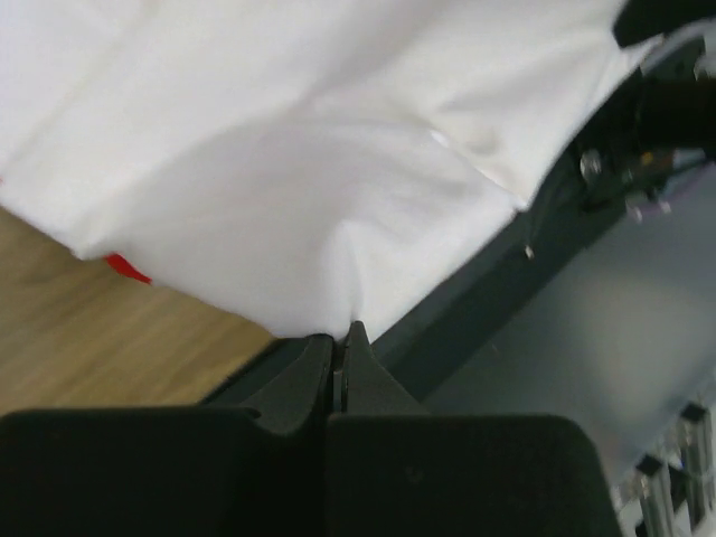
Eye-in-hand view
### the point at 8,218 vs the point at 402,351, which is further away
the point at 402,351

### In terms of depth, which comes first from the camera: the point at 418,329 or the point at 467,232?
the point at 467,232

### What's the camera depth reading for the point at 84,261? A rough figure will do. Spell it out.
two hundred twenty millimetres

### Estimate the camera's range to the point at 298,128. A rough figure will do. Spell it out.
two hundred twelve millimetres

